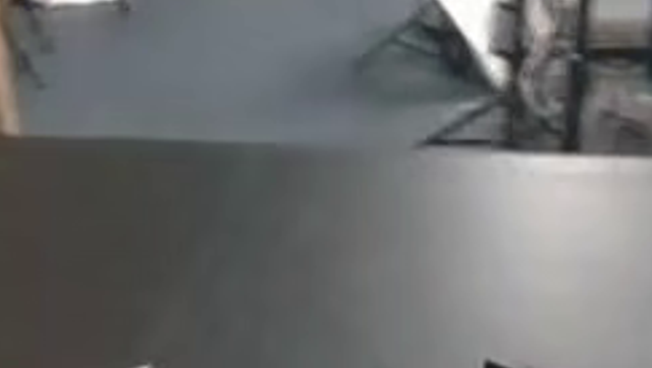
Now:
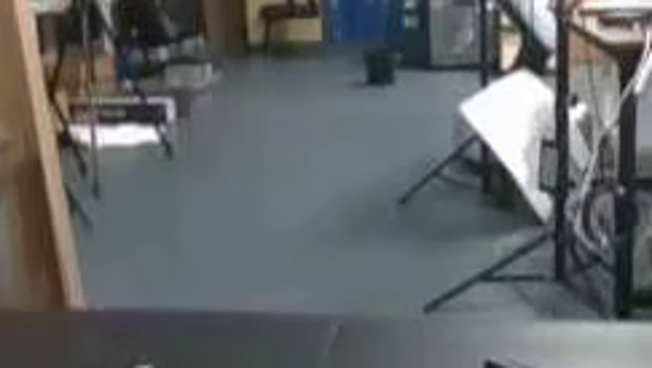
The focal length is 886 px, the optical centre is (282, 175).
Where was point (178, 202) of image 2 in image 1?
[132, 62]
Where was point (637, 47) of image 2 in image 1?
out of view
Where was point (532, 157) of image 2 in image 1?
[490, 23]
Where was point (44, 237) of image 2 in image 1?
out of view
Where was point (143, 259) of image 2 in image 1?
[95, 117]
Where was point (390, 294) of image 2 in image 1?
[341, 156]
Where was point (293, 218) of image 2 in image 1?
[249, 81]
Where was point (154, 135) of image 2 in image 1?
out of view
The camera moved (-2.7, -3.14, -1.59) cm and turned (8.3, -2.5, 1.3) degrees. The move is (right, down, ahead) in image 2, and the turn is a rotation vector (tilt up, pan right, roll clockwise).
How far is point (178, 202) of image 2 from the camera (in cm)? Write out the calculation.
Same point in image 1: (132, 62)
Lens distortion: small
Without the rotation = (132, 62) rotated by (-8.3, 2.5, -1.3) degrees = (172, 194)
Disparity in y = 194 − 202 = -8 px, too small to triangulate
Estimated depth ≈ 374.4 cm
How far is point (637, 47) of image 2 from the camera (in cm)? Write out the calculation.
Same point in image 1: out of view, so can't triangulate
Estimated depth ≈ 201.5 cm
